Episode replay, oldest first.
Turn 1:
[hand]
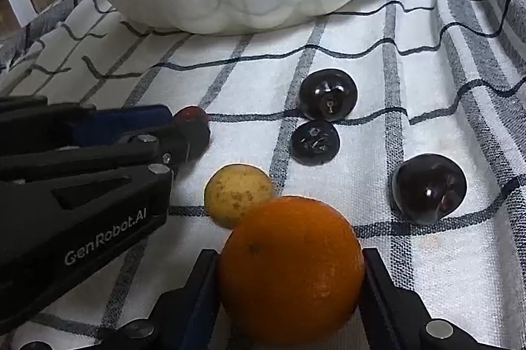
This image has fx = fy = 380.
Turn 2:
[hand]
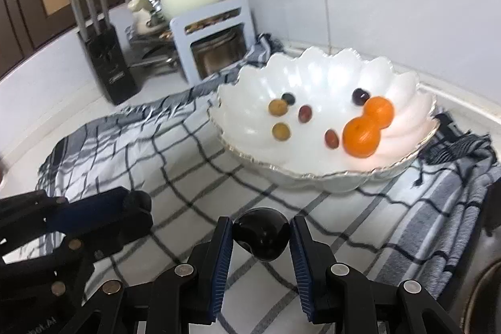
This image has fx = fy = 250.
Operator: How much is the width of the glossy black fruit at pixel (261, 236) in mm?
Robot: The glossy black fruit at pixel (261, 236): about 28 mm.
